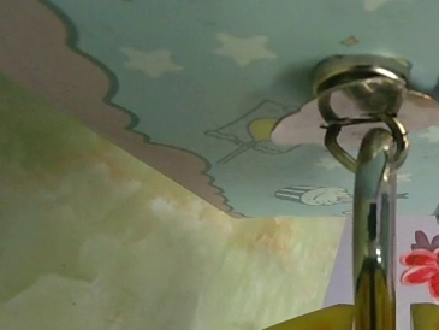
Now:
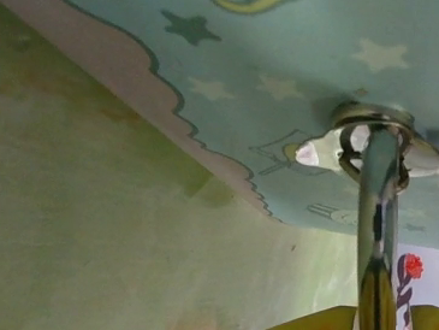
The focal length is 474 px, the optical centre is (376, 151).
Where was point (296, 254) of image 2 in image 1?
out of view
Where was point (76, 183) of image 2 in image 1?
out of view
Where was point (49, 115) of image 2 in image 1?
out of view
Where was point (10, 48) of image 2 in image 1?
out of view
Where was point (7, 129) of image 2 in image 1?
out of view
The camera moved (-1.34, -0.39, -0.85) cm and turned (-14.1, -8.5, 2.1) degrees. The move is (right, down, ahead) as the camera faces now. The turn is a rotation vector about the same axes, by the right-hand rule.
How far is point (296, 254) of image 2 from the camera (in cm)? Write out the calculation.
Same point in image 1: out of view, so can't triangulate
Depth by eye ~ 21.2 cm
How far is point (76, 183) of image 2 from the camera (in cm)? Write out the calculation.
Same point in image 1: out of view, so can't triangulate
Depth by eye ~ 8.4 cm
